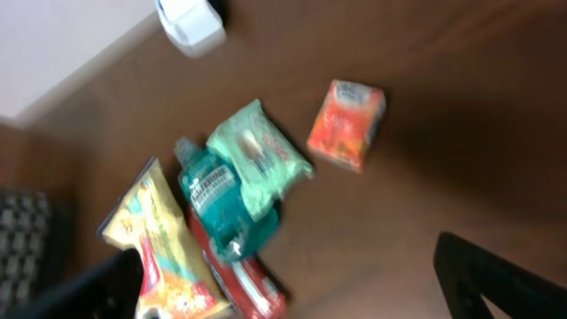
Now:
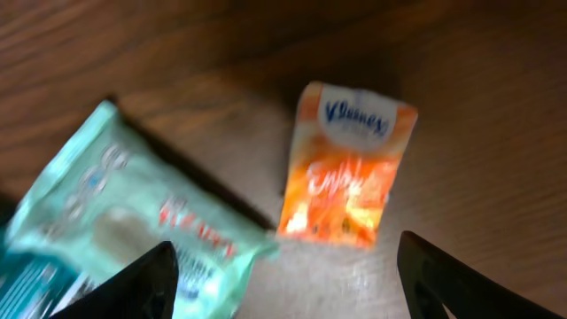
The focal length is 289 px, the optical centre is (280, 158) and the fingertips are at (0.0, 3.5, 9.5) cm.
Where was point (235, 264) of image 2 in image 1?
[286, 163]
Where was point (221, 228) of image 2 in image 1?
[284, 147]
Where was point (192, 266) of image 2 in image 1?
[267, 159]
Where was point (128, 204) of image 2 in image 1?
[252, 130]
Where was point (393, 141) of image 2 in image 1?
[368, 104]
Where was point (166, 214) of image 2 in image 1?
[264, 138]
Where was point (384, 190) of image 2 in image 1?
[363, 129]
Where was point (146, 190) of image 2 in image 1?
[260, 127]
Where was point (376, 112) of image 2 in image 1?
[360, 90]
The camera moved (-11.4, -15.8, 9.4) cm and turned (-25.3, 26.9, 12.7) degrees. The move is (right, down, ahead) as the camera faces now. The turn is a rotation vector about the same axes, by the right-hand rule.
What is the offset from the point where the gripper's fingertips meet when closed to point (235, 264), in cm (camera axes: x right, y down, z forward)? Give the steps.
Match in image 1: (286, 163)
Lens distortion: small
With the camera's turn undone = (286, 163) rotated by (25.3, -26.9, -12.7) degrees = (117, 34)
Disparity in y = 34 - 264 = -230 px
Pixels from centre = 34 - 158 = -124 px
Depth = (focal length * move down - pixels from centre * move ahead) / disparity = (289 * (-15.8) - (-124) * 9.4) / (-230) = (-4566.2 - (-1165.6)) / (-230) = -3400.6 / (-230) = 14.8 cm
Right of the camera = (x - centre x) * depth / focal length = (235 - 280) * 14.8 / 289 = -2.3 cm
Down from the camera = (y - centre y) * depth / focal length = (264 - 158) * 14.8 / 289 = 5.4 cm
From the fingertips = (right, down, depth) - fingertips = (-2.3, 5.4, 14.8) - (0.0, 3.5, 9.5) = (-2.3, 1.9, 5.3) cm
Between the fingers? no
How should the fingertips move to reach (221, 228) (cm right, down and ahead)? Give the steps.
Match in image 1: (284, 147)
Lens distortion: small
With the camera's turn undone = (284, 147) rotated by (25.3, -26.9, -12.7) degrees = (107, 13)
Disparity in y = 13 - 228 = -215 px
Pixels from centre = 13 - 158 = -145 px
Depth = (focal length * move down - pixels from centre * move ahead) / disparity = (289 * (-15.8) - (-145) * 9.4) / (-215) = (-4566.2 - (-1363)) / (-215) = -3203.2 / (-215) = 14.9 cm
Right of the camera = (x - centre x) * depth / focal length = (221 - 280) * 14.9 / 289 = -3.0 cm
Down from the camera = (y - centre y) * depth / focal length = (228 - 158) * 14.9 / 289 = 3.6 cm
From the fingertips = (right, down, depth) - fingertips = (-3.0, 3.6, 14.9) - (0.0, 3.5, 9.5) = (-3.0, 0.1, 5.4) cm
Between the fingers? no
